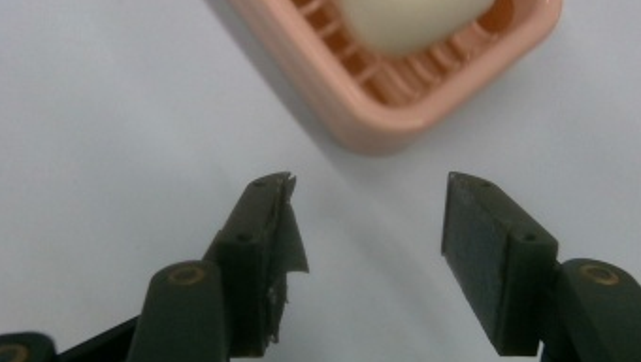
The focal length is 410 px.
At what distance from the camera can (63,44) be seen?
0.467 feet

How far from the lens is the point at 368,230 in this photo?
147 millimetres

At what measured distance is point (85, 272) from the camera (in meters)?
0.139

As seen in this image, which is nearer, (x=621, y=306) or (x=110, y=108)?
(x=621, y=306)

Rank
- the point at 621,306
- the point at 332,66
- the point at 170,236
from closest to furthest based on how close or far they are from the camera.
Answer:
the point at 621,306 < the point at 332,66 < the point at 170,236

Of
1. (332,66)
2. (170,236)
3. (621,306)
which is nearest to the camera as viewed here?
(621,306)

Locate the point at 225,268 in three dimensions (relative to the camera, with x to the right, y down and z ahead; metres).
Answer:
(-0.017, 0.015, 0.072)

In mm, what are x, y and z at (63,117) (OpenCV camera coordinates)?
(-88, -22, 141)

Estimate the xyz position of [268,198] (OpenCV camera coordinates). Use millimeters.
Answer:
(-11, 4, 88)

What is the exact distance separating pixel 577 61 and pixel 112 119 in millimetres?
176

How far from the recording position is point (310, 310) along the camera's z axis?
0.144 metres

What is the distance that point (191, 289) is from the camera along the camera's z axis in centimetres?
6.6

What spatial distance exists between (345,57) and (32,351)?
0.116 metres

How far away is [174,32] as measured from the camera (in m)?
0.146

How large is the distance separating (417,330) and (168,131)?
11.3 cm

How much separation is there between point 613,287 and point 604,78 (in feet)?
0.422

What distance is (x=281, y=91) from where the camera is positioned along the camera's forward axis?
0.147 meters

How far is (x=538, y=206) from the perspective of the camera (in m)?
0.152

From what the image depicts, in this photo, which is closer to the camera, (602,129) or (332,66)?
(332,66)

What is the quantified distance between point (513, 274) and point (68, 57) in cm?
15.2

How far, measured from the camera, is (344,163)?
0.147m

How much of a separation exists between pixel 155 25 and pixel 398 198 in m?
0.106

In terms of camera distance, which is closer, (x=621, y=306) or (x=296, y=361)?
(x=621, y=306)
